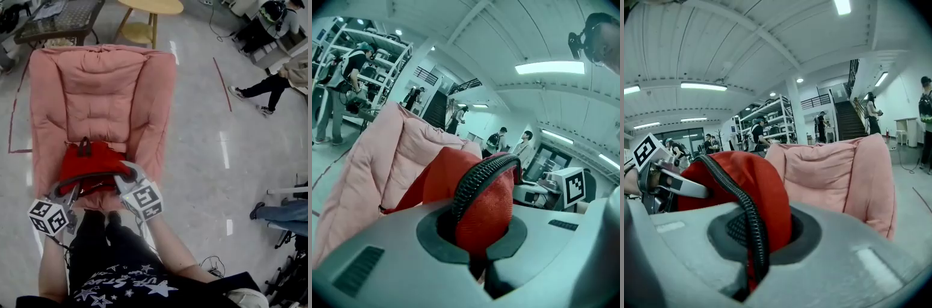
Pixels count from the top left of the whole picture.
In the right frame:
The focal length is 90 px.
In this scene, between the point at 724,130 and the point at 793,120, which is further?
the point at 724,130

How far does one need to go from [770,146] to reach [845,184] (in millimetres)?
493

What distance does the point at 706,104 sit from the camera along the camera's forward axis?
110.26 inches

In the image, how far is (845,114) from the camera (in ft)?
14.094

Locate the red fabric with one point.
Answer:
(751, 186)

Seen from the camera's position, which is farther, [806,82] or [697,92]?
[806,82]

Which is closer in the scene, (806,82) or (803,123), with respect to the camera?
(803,123)

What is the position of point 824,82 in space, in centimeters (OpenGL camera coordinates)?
(364.3, 523.1, -553.0)

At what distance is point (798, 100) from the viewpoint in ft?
7.655

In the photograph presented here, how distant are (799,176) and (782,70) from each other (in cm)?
306.9

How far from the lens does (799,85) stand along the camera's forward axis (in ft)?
19.334

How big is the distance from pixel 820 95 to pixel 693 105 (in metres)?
7.854

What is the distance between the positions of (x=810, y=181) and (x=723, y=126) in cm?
605.1

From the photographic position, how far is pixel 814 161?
45.2cm

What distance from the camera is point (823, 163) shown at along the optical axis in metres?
0.416

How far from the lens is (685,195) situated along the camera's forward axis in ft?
0.327

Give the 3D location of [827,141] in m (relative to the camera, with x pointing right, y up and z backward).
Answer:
(2.296, 0.562, -4.083)

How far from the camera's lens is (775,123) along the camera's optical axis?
110.27 inches
